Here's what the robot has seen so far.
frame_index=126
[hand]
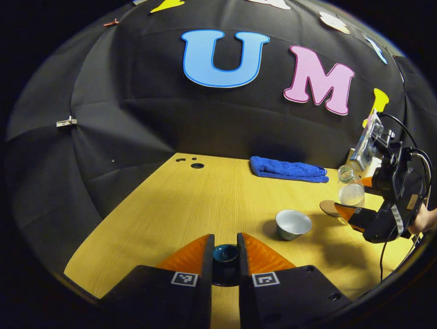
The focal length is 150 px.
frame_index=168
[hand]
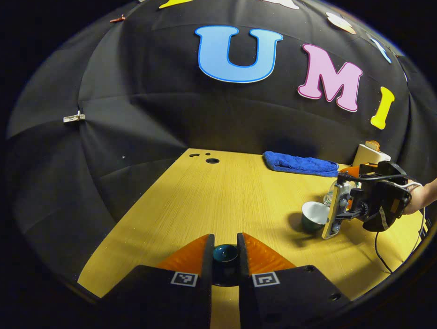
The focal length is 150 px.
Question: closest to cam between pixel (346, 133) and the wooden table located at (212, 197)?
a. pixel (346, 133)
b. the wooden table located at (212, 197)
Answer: b

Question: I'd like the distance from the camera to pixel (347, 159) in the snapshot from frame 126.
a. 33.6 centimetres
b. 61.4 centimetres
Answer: b

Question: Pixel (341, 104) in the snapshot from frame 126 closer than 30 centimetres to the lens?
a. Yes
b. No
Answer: b

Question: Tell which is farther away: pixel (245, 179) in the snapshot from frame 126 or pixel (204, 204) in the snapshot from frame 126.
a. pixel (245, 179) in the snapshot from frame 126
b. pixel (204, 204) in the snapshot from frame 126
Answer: a

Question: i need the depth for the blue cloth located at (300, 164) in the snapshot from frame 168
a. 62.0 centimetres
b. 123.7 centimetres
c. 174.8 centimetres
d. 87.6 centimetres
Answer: a

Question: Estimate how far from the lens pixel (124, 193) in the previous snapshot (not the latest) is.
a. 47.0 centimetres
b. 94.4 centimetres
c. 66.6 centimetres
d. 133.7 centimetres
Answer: c

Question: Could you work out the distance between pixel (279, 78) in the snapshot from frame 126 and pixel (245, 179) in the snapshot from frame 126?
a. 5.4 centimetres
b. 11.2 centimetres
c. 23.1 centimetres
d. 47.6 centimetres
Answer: d

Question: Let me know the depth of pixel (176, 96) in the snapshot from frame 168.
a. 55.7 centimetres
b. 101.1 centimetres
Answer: a

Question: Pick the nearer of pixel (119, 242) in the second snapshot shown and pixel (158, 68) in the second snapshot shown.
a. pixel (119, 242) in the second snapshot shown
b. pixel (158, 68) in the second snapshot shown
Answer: a

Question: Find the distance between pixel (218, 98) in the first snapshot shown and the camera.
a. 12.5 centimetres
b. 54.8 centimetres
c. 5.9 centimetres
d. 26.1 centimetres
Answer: b

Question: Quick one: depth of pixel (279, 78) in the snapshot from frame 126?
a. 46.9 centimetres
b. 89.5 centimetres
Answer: a

